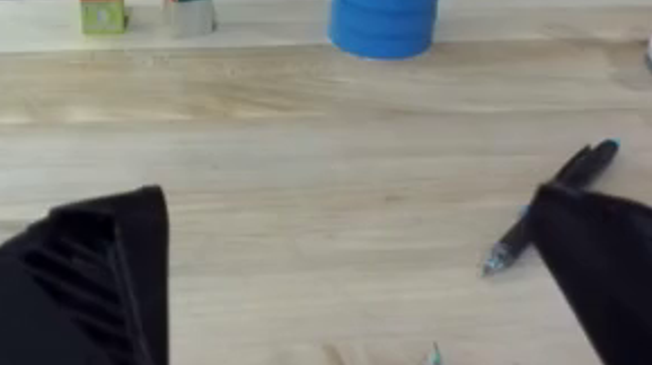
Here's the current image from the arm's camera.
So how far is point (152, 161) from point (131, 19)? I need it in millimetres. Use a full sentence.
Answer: As the crow flies, point (152, 161) to point (131, 19) is 183 mm.
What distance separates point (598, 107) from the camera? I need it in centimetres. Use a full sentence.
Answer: Point (598, 107) has a depth from the camera of 56.7 cm.
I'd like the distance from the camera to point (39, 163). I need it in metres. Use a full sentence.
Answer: The depth of point (39, 163) is 0.462 m.
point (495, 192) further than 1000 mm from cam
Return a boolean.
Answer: False
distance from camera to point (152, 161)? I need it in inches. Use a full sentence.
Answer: Point (152, 161) appears at a camera distance of 18.7 in.
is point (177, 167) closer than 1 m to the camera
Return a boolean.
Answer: True
